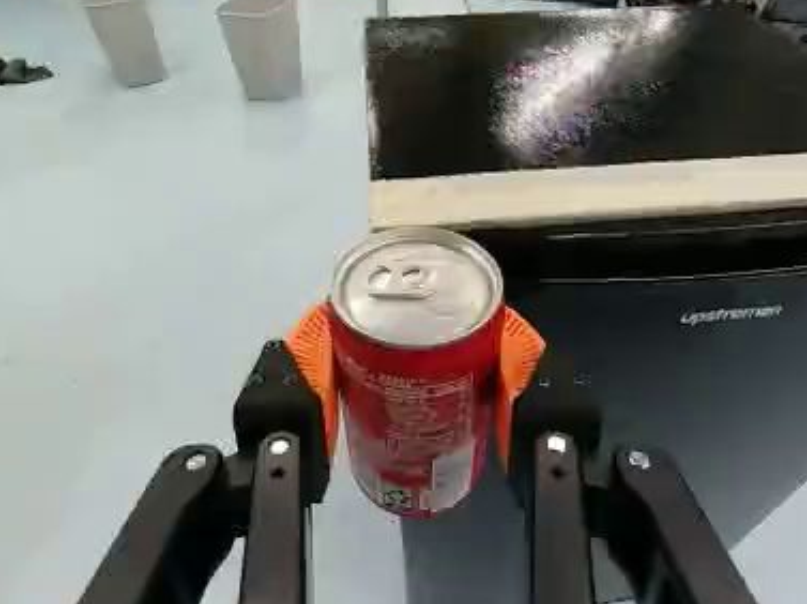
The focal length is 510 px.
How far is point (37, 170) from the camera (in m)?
1.819
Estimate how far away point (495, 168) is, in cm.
37.5
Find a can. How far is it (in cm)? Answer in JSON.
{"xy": [414, 311], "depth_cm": 16.1}
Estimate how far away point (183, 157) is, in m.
1.883
